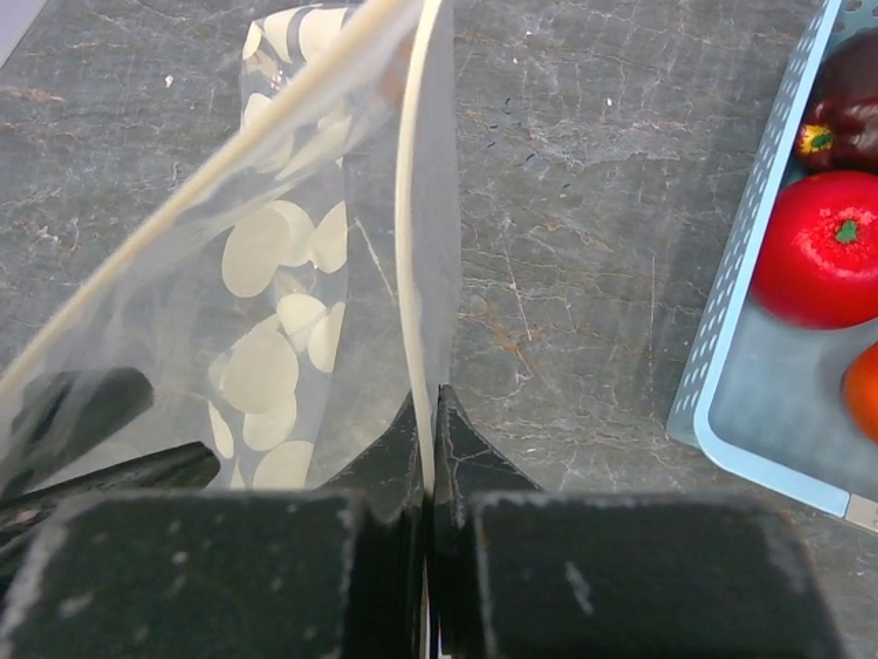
If the gripper moves left in the camera's view, relative to the red tomato @ (815, 278) is it heading toward it or away from it? Answer: Away from it
Which side of the image centre has room free of the red tomato @ (815, 278), right or left? Answer: Left
